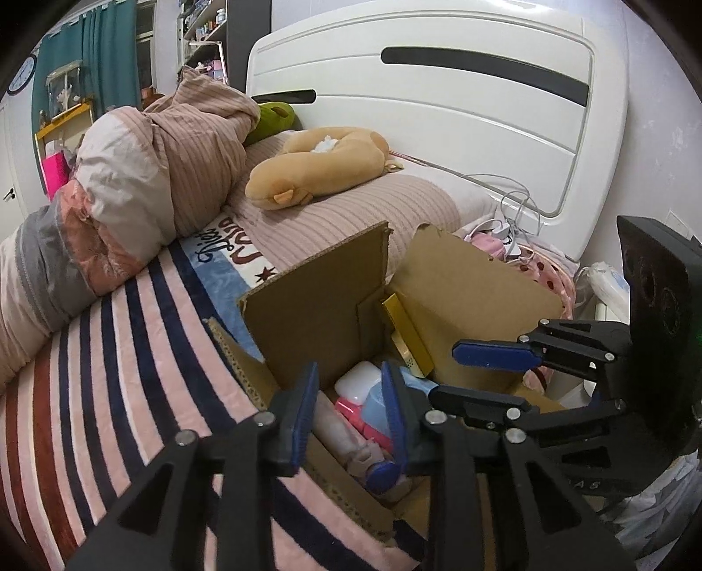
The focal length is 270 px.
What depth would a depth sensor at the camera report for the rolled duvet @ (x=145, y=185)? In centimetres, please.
34.8
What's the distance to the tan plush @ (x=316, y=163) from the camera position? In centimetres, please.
43.1
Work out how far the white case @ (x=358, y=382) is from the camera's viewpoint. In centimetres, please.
27.3
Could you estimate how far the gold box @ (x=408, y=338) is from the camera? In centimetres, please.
24.7
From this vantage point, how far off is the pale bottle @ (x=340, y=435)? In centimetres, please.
23.4
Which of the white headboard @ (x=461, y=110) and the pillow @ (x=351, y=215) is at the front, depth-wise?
pillow
